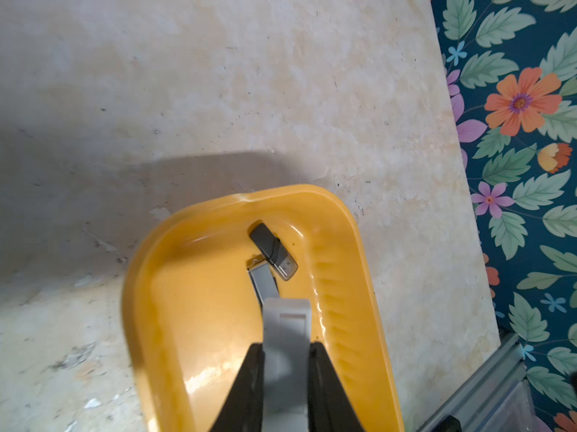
The pale grey usb flash drive located at x=285, y=321 is at a depth of 3 inches.
The spot at pixel x=432, y=124 sits 15 inches from the camera.
Taking depth into account, the mustard-yellow storage box located at x=180, y=299 and the pale grey usb flash drive located at x=285, y=321 are 5 inches apart.
In the real scene, the spot at pixel x=432, y=124 and the spot at pixel x=359, y=45 are separated by 6 inches, point to point.
